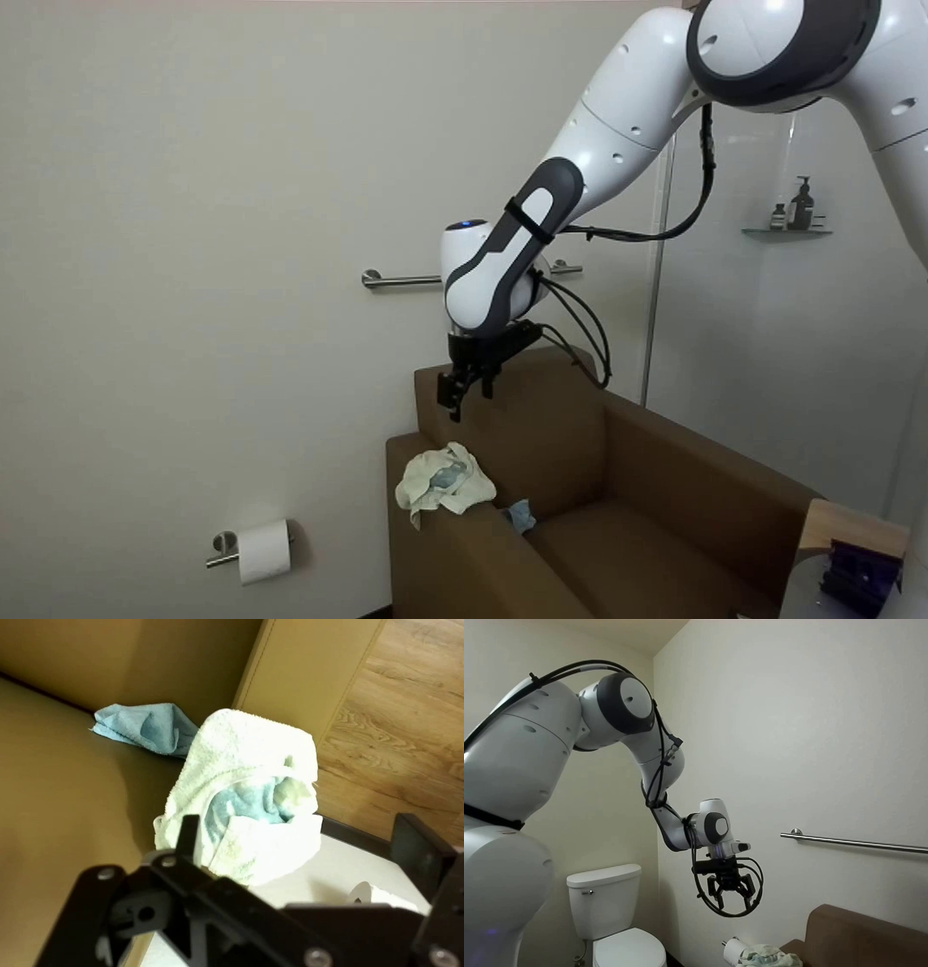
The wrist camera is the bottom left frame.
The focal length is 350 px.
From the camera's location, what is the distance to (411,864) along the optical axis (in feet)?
0.459

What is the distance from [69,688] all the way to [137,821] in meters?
0.359

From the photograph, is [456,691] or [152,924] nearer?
[152,924]

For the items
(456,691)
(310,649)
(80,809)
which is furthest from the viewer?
(456,691)

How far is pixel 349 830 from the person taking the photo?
1.231 metres

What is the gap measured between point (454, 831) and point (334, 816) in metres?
0.392

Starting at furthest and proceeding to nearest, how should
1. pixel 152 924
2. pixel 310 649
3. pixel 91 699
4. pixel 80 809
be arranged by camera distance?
pixel 91 699 → pixel 80 809 → pixel 310 649 → pixel 152 924

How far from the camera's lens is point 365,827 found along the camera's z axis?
4.014 ft

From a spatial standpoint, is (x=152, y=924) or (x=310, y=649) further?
(x=310, y=649)

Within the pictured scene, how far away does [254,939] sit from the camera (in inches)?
2.99

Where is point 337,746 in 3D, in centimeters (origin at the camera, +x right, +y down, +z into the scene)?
(33.6, -14.8, 112.4)

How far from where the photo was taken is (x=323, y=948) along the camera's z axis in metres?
0.072

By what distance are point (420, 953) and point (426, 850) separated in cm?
6.7

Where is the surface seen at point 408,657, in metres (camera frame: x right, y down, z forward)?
(0.494, -0.380, 0.994)

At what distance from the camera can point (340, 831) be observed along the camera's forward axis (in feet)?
4.003

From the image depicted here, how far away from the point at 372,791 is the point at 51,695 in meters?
0.960

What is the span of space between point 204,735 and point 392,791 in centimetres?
98.7

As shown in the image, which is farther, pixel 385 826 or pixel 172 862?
pixel 385 826

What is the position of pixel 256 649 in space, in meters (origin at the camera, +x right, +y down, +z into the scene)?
(0.023, -0.135, 0.335)

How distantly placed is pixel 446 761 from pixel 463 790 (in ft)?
0.391

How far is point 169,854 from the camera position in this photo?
12.0cm

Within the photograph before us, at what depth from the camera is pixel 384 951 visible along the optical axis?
0.081 m

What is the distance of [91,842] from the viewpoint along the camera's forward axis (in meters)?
0.404
